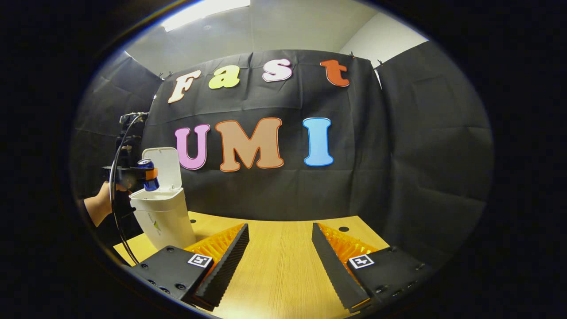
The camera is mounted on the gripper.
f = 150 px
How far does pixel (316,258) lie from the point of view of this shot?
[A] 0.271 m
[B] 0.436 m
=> B
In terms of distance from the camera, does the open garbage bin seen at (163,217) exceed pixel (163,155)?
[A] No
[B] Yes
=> A
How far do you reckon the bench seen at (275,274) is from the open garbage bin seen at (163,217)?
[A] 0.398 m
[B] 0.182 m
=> A
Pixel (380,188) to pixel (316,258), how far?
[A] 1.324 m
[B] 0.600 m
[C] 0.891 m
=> B
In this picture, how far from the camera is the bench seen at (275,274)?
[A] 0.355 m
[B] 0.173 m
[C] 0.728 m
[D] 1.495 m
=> A
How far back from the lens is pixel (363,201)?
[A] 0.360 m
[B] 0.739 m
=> B
